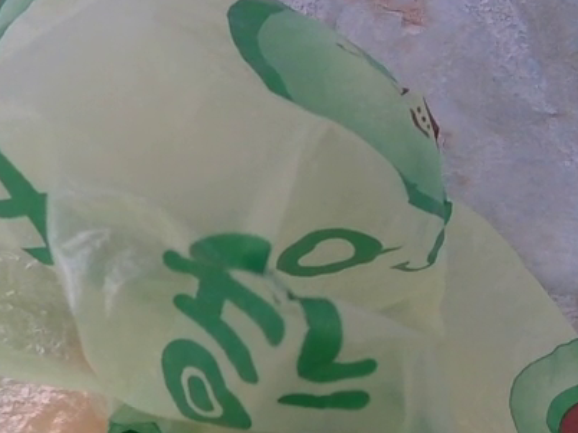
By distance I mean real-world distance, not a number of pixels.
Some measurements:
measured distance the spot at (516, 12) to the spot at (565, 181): 6.2 centimeters
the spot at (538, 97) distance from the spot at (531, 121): 0.9 centimeters
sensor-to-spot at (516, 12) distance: 19.6 centimeters
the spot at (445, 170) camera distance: 19.9 centimeters
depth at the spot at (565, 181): 18.3 centimeters
